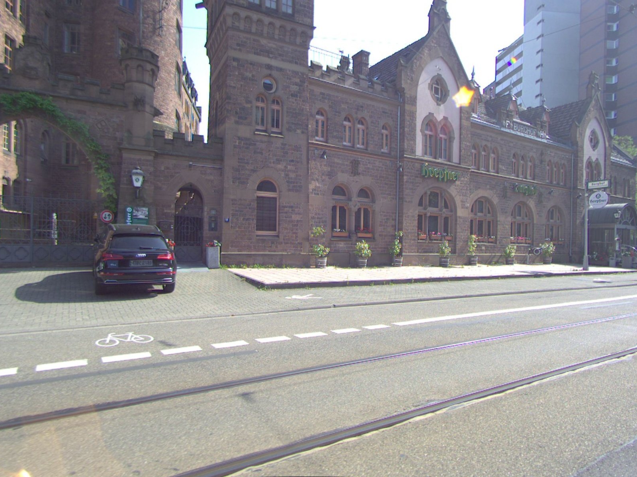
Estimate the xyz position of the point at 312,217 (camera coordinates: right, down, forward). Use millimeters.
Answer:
(-264, -876, 17074)

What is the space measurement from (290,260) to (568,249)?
23000 millimetres

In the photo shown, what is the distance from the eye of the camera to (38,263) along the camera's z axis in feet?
42.5

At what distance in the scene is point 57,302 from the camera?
319 inches

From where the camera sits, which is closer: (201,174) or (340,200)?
(201,174)

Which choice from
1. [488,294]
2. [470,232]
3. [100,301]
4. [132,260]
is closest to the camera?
[100,301]

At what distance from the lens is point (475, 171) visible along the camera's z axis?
914 inches

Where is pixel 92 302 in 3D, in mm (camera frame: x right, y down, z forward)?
(-4849, 1321, 8240)

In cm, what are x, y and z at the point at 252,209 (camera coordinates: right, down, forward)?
(-262, -109, 1540)

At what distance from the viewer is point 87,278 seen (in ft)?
36.2

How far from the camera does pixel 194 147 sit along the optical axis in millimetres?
14772

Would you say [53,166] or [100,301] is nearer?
[100,301]

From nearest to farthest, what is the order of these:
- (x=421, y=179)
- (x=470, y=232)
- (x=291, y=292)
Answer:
(x=291, y=292), (x=421, y=179), (x=470, y=232)

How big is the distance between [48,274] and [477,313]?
1169 centimetres

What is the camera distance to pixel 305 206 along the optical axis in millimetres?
16426

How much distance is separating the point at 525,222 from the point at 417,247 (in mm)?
10942

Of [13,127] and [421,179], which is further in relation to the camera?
[13,127]

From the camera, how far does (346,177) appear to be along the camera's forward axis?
18162 mm

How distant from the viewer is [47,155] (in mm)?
26075

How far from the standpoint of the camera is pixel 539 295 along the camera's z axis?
1198cm

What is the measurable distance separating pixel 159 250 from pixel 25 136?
21.0m

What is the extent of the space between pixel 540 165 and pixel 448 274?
16.2m

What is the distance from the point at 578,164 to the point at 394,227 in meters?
18.4
